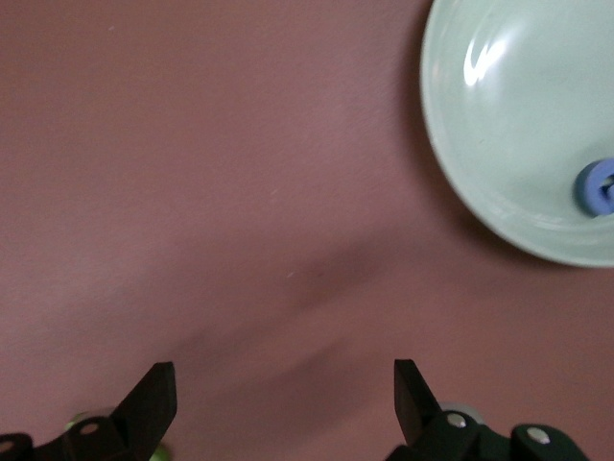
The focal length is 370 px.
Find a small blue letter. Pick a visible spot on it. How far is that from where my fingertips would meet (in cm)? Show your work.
Where the fingertips would meet: at (284, 367), depth ≈ 16.4 cm
Small blue letter: at (599, 186), depth ≈ 20.6 cm
Forward = object depth − fingertip depth = 20.6 − 16.4 = 4.2 cm
Right of the fingertips ≈ 17.3 cm
Down from the fingertips ≈ -8.5 cm
Total distance = √(forward² + right² + down²) = √(4.2² + 17.3² + (-8.5)²) = 19.7 cm
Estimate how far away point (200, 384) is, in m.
0.23
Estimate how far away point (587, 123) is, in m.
0.21
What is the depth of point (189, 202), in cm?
21.7
